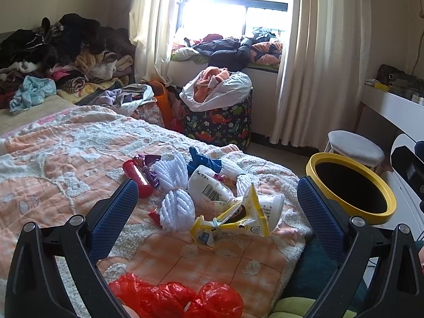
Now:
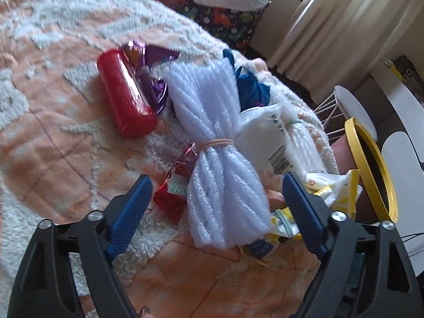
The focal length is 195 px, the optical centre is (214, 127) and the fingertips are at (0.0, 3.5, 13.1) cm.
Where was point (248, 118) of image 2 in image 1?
[191, 177]
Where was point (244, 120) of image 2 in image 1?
[189, 178]
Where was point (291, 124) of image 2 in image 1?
[237, 176]
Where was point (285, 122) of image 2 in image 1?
[233, 177]
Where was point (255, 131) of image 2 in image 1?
[192, 181]
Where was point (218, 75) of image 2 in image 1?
[176, 161]
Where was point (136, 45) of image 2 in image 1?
[140, 156]
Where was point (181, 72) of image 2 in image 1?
[160, 164]
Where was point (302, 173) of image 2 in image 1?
[228, 198]
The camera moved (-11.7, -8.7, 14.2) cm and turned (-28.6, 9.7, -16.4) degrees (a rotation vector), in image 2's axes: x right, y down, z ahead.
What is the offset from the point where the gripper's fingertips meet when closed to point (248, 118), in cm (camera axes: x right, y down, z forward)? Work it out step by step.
In image 1: (191, 177)
Lens distortion: small
Corrected for the turn = (191, 177) rotated by (28.6, -9.7, 16.4) degrees = (156, 65)
Shift in x = 156 − 248 = -92 px
Pixels from centre = 156 − 214 = -58 px
Depth = (focal length × move right − pixels from centre × move ahead) ÷ shift = (195 × (-11.7) − (-58) × 14.2) ÷ (-92) = (-2281.5 − (-823.6)) ÷ (-92) = -1457.9 ÷ (-92) = 15.8 cm
Right of the camera = (x − centre x) × depth ÷ focal length = (248 − 214) × 15.8 ÷ 195 = 2.8 cm
Down from the camera = (y − centre y) × depth ÷ focal length = (118 − 127) × 15.8 ÷ 195 = -0.7 cm
Offset = (right, down, depth) − fingertips = (2.8, -0.7, 15.8) − (0.0, 3.5, 13.1) = (2.8, -4.2, 2.7) cm
Is that point where the fingertips would close? no
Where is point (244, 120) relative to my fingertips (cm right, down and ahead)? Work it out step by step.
In image 1: (189, 178)
Lens distortion: small
Corrected for the turn = (189, 178) rotated by (28.6, -9.7, 16.4) degrees = (154, 65)
Shift in x = 154 − 244 = -90 px
Pixels from centre = 154 − 214 = -60 px
Depth = (focal length × move right − pixels from centre × move ahead) ÷ shift = (195 × (-11.7) − (-60) × 14.2) ÷ (-90) = (-2281.5 − (-852)) ÷ (-90) = -1429.5 ÷ (-90) = 15.9 cm
Right of the camera = (x − centre x) × depth ÷ focal length = (244 − 214) × 15.9 ÷ 195 = 2.4 cm
Down from the camera = (y − centre y) × depth ÷ focal length = (120 − 127) × 15.9 ÷ 195 = -0.6 cm
Offset = (right, down, depth) − fingertips = (2.4, -0.6, 15.9) − (0.0, 3.5, 13.1) = (2.4, -4.1, 2.8) cm
Is that point where the fingertips would close? no
